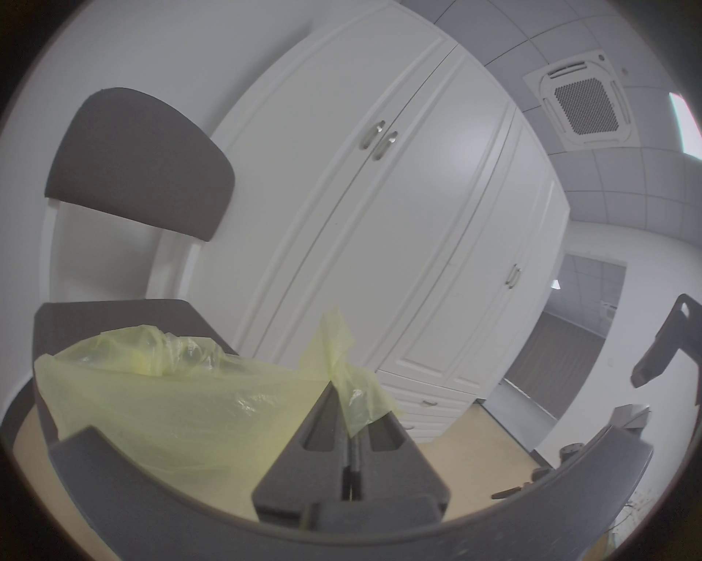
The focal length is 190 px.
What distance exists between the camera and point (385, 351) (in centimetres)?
62.2

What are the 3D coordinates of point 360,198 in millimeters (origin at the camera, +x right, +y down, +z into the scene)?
(24, -219, 476)

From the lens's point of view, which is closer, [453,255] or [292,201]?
[292,201]

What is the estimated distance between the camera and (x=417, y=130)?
45.3 cm

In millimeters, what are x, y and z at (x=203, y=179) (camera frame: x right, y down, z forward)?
(-301, -207, 295)

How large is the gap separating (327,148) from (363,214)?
201mm

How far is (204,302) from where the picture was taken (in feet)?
1.468

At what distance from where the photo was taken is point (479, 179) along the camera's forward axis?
0.538 metres

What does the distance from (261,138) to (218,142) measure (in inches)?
4.71

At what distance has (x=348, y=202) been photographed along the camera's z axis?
18.60 inches

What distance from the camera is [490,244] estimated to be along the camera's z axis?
0.616 metres

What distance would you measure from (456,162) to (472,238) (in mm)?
265

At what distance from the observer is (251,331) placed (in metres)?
0.500

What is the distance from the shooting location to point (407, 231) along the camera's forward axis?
52.8cm

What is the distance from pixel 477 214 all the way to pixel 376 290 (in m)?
0.453

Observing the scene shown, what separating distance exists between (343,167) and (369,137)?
0.371ft

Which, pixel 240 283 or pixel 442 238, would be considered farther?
pixel 442 238

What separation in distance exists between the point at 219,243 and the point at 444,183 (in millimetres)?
670

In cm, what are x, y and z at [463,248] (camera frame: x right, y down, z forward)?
(38.6, -11.3, 58.9)

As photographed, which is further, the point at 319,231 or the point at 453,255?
the point at 453,255

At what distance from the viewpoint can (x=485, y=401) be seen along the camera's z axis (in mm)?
2080
